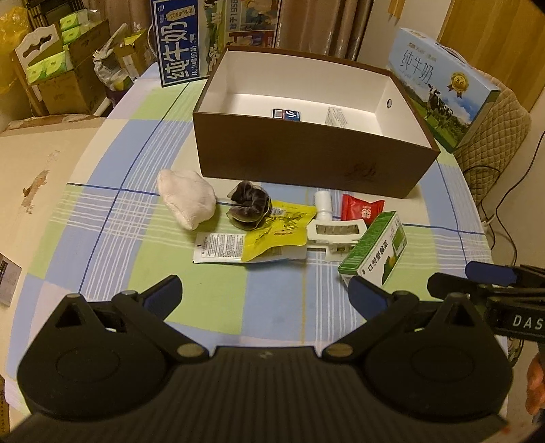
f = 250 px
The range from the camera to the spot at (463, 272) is 322 millimetres.
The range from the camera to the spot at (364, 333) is 67 millimetres.
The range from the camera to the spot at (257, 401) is 43 millimetres.
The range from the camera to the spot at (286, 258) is 302 millimetres.
